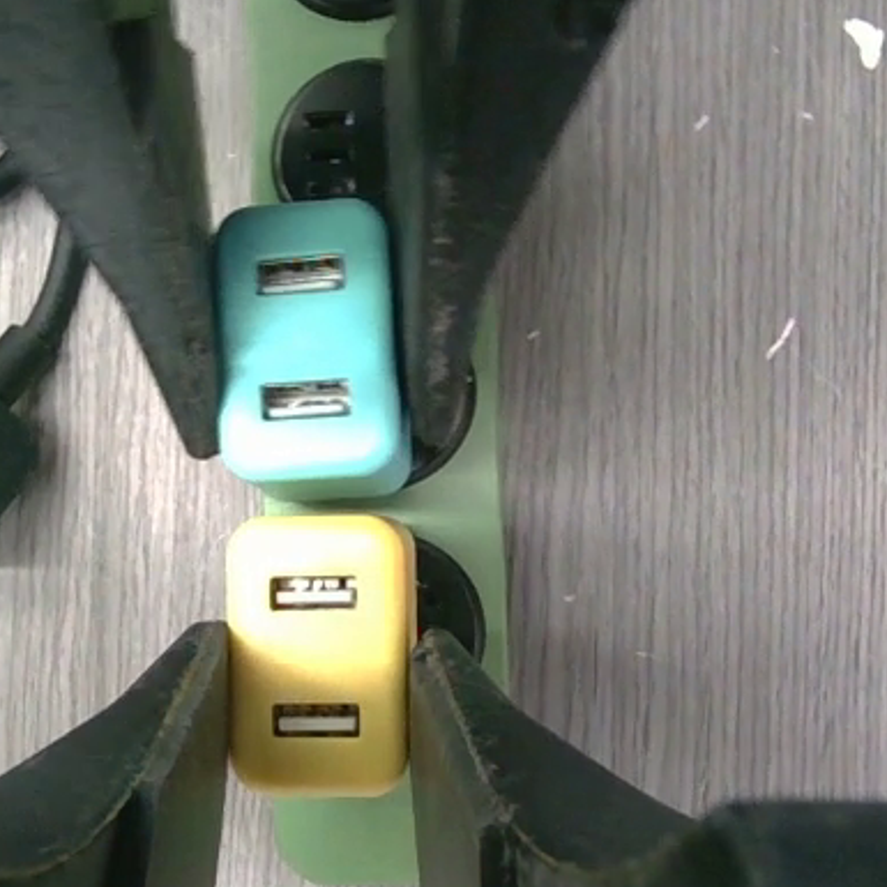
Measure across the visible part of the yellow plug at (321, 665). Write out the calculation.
Physical size ~ 3.9 cm
Endpoints: (321, 517), (321, 795)
Size in pixels = 795 - 517 = 278 px
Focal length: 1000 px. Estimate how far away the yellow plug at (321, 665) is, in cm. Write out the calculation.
Depth = focal length * physical size / size in pixels = 1000 * 3.9 / 278 = 14.0 cm
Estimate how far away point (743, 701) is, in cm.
20.8
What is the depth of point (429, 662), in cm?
12.6
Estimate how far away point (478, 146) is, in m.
0.103
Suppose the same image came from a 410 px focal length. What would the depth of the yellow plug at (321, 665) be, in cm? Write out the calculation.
Depth = focal length * physical size / size in pixels = 410 * 3.9 / 278 = 5.8 cm
